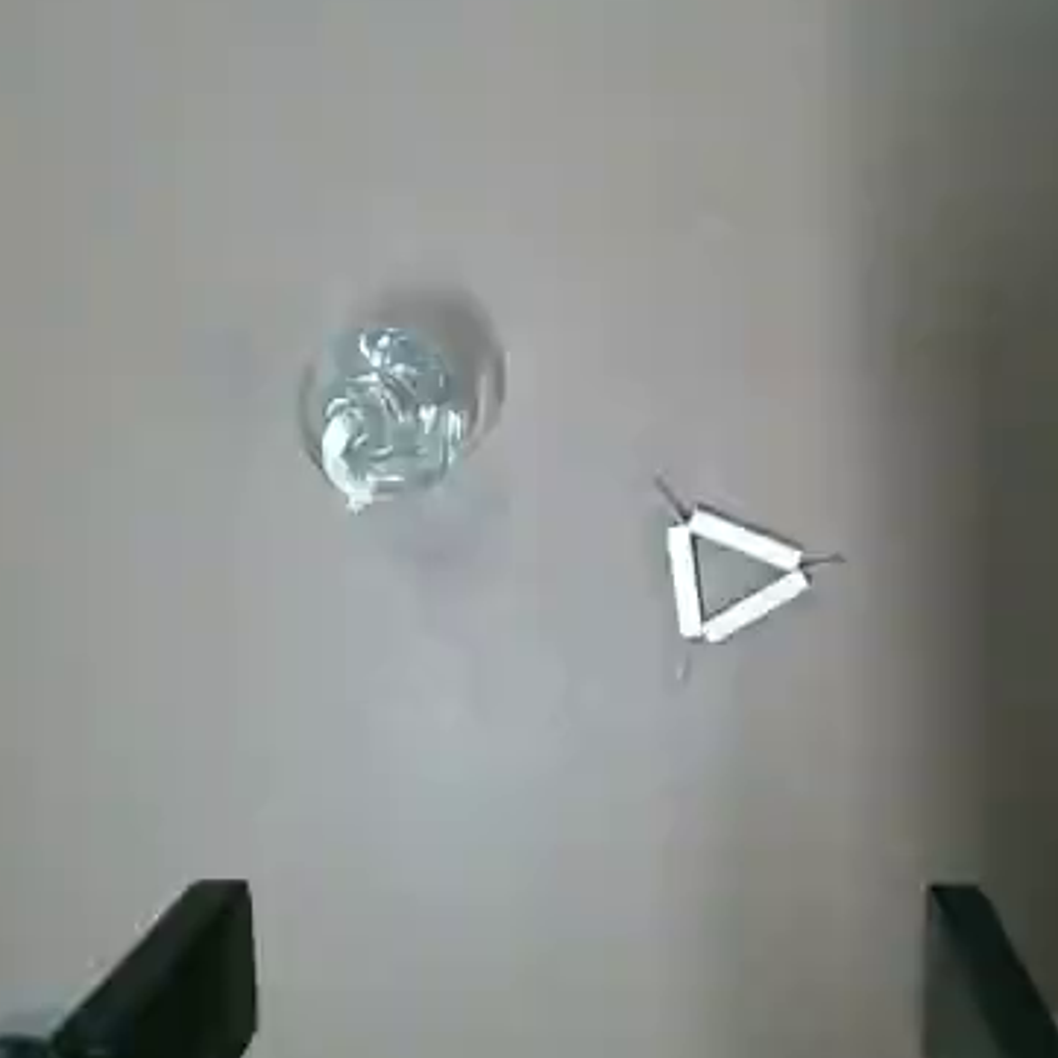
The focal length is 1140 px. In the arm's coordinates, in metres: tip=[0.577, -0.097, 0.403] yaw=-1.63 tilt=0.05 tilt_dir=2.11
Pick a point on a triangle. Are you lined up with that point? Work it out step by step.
Triangle: pixel (731, 575)
Spot straight below the gripper: (684, 509)
Offset right in the picture ≈ 0.023 m
Offset up in the picture ≈ -0.033 m
Picture right, in the arm's axes = (cos(yaw), sin(yaw)) = (cos(-1.63), sin(-1.63)) = (-0.059, -0.998)
Picture up, in the arm's axes = (-sin(yaw), cos(yaw)) = (0.998, -0.059)
Move = offset right × picture right + offset up × picture up = 0.023 × (-0.059, -0.998) + (-0.033) × (0.998, -0.059) = (-0.034, -0.021) m
Goal = tip + move = (0.577, -0.097) + (-0.034, -0.021) = (0.543, -0.118) m
Length of the move = √((-0.034)² + (-0.021)²) = 0.040 m
Lined up (within 0.02 m)? 0.040 ≥ 0.02, so no
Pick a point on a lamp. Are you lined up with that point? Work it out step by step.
Lamp: pixel (394, 408)
Spot straight below the gripper: (684, 509)
Offset right in the picture ≈ -0.129 m
Offset up in the picture ≈ 0.051 m
Picture right, in the arm's axes = (cos(yaw), sin(yaw)) = (cos(-1.63), sin(-1.63)) = (-0.059, -0.998)
Picture up, in the arm's axes = (-sin(yaw), cos(yaw)) = (0.998, -0.059)
Move = offset right × picture right + offset up × picture up = -0.129 × (-0.059, -0.998) + 0.051 × (0.998, -0.059) = (0.059, 0.126) m
Goal = tip + move = (0.577, -0.097) + (0.059, 0.126) = (0.636, 0.029) m
Length of the move = √(0.059² + 0.126²) = 0.139 m
Lined up (within 0.02 m)? 0.139 ≥ 0.02, so no
